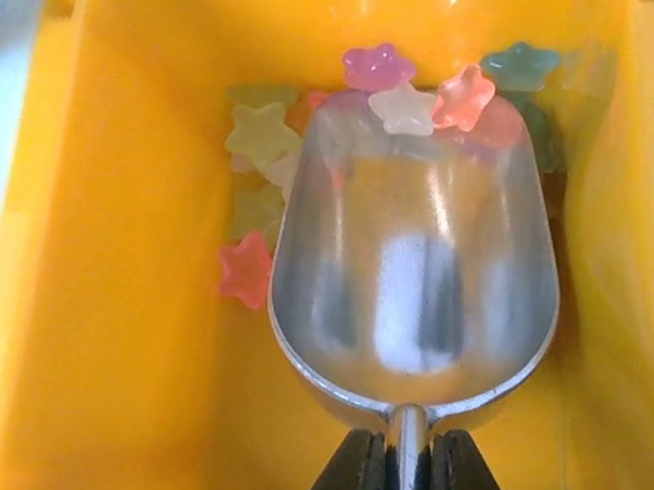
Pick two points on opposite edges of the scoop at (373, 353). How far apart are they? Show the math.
Actual span ≈ 4.7 cm
Edge pixels: (284, 351), (538, 359)
Span in pixels = √((538 − 284)² + (359 − 351)²) = 254 px
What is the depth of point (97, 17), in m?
0.114
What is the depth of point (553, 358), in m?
0.158
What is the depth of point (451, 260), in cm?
12.4
